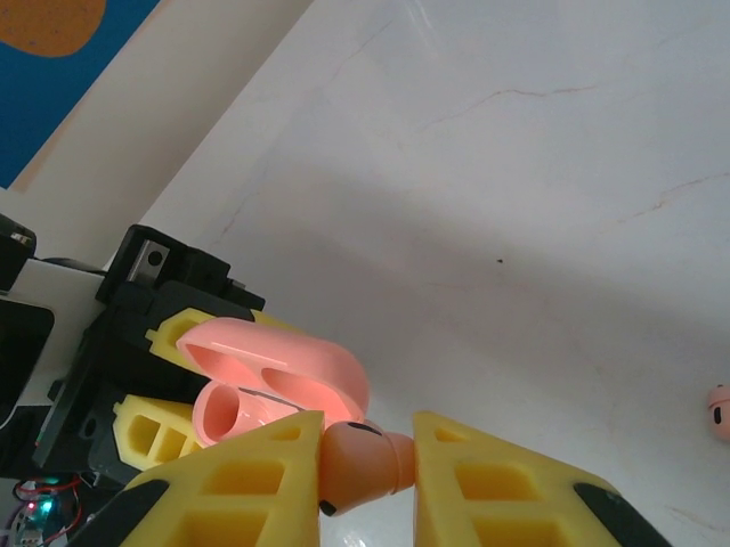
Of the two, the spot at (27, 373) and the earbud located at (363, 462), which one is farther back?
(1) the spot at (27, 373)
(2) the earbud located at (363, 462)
1

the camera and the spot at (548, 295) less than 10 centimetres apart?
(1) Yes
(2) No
2

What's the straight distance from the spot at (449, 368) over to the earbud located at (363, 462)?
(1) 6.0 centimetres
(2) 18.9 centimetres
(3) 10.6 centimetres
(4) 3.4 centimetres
2

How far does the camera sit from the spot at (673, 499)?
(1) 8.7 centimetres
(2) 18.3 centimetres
2

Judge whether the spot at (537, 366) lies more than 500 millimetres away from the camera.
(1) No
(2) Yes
1

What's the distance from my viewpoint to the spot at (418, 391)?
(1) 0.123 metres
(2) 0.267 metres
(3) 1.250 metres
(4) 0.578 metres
2

